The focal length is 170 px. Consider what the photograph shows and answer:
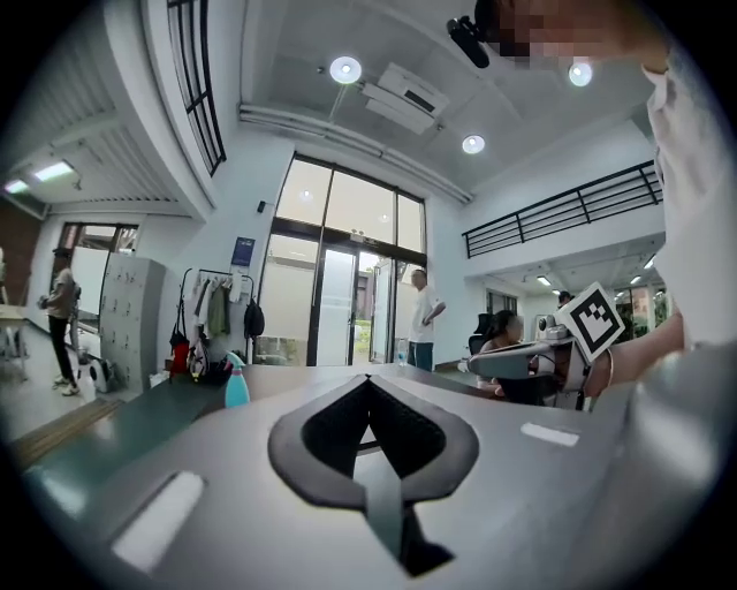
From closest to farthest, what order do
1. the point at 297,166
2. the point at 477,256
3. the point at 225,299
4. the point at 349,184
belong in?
the point at 225,299, the point at 297,166, the point at 349,184, the point at 477,256

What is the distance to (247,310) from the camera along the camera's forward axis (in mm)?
2005

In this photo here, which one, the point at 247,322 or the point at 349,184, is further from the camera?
the point at 349,184

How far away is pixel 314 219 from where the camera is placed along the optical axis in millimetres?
3052

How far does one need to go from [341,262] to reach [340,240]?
16.28 inches

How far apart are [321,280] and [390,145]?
3731 mm

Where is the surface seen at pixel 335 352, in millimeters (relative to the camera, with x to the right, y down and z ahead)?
(-574, 1052, 3023)

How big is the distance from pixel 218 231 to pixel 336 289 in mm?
2175

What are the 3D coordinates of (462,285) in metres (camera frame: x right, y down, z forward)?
(2.478, -0.222, 4.237)

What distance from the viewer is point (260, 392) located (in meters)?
0.586

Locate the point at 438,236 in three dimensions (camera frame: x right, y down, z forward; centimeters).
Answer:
(173.7, -140.4, 401.6)

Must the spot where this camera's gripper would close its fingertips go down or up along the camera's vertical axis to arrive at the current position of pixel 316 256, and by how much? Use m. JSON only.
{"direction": "up", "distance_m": 0.726}

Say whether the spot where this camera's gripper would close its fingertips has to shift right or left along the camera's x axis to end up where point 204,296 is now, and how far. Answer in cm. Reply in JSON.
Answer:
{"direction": "left", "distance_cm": 193.0}

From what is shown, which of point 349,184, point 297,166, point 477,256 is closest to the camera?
point 297,166

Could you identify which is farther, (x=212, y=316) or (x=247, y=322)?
(x=247, y=322)

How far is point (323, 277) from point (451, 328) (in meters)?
3.170

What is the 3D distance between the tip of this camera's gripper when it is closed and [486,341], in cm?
140.7

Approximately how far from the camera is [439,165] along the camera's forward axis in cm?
392.7

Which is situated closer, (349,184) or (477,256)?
(349,184)

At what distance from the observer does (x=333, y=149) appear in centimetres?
299.3

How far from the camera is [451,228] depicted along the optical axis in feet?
14.074

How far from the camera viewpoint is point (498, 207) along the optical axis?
3533 millimetres

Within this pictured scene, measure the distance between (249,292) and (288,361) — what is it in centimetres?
130.6

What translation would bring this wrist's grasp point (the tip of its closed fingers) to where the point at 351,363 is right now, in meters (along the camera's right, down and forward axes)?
(-0.299, 1.237, 2.970)

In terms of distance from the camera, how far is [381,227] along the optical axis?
144.61 inches

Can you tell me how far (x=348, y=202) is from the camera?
3.384 m

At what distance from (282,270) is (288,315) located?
76.3 cm
